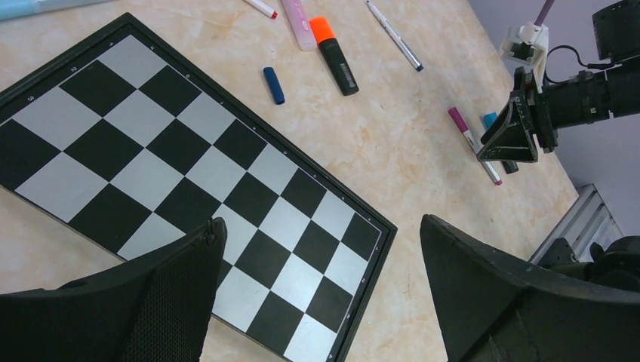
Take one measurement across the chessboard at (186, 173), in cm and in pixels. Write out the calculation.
Actual span ≈ 31.5 cm
Edge pixels: (27, 76), (372, 287)
Span in pixels = sqrt((372 - 27)^2 + (287 - 76)^2) = 404 px
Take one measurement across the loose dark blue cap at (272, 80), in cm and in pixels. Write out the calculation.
Actual span ≈ 4.3 cm
Edge pixels: (267, 67), (281, 103)
Span in pixels = sqrt((281 - 267)^2 + (103 - 67)^2) = 39 px
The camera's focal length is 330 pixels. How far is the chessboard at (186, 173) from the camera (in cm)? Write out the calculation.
Distance from the camera = focal length * actual span / span in pixels = 330 * 31.5 / 404 = 25.7 cm
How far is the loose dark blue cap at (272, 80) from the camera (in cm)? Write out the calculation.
Distance from the camera = focal length * actual span / span in pixels = 330 * 4.3 / 39 = 36.4 cm
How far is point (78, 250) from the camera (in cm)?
23.9
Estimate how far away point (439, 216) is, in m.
0.432
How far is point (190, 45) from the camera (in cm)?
33.3
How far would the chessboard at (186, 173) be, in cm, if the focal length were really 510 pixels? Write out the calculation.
Distance from the camera = focal length * actual span / span in pixels = 510 * 31.5 / 404 = 39.8 cm
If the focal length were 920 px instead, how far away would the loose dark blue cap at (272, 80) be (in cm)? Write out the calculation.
Distance from the camera = focal length * actual span / span in pixels = 920 * 4.3 / 39 = 101.4 cm
